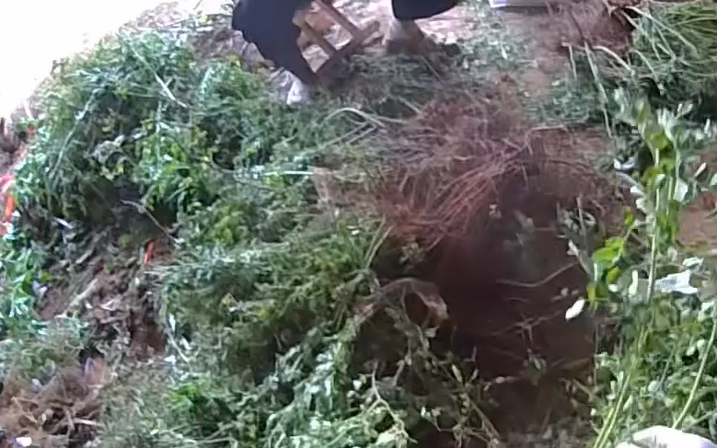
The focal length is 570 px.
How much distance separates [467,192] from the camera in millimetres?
976

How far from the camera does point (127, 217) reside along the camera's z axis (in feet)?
5.353

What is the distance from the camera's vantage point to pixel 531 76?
1.696 m

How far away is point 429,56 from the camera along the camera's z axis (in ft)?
5.960

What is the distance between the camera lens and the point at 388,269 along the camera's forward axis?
3.188 ft

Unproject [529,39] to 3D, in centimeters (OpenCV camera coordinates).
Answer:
(54.4, -66.4, 184.0)

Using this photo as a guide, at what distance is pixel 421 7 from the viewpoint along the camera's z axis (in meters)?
1.787

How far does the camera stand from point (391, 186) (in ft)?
3.173

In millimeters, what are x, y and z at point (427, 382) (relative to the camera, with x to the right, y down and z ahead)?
(107, 247, 857)

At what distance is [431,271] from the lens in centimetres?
97.2

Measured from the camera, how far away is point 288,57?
1651 millimetres
